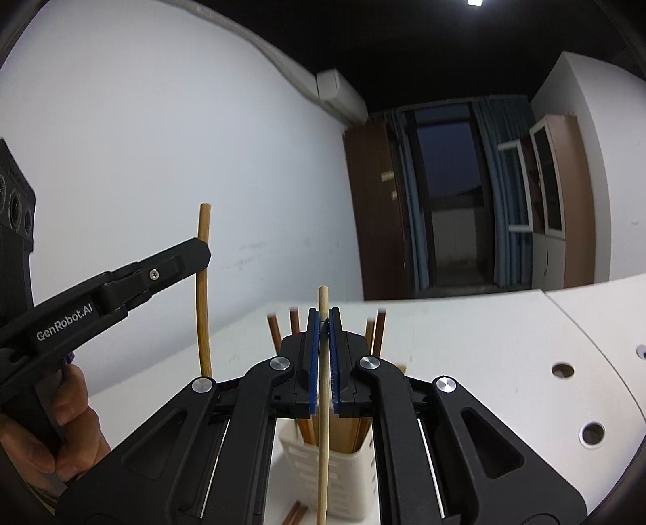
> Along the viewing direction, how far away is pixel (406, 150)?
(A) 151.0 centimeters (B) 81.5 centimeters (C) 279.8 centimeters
(C) 279.8 centimeters
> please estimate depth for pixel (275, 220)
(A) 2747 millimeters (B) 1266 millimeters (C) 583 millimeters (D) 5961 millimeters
(B) 1266 millimeters
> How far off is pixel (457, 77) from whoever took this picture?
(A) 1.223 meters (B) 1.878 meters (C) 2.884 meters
(B) 1.878 meters
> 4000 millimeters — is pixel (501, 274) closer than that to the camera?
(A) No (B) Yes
(B) Yes
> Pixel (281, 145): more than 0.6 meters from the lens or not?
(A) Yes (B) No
(A) Yes
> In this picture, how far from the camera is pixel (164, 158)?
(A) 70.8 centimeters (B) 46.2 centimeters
(A) 70.8 centimeters
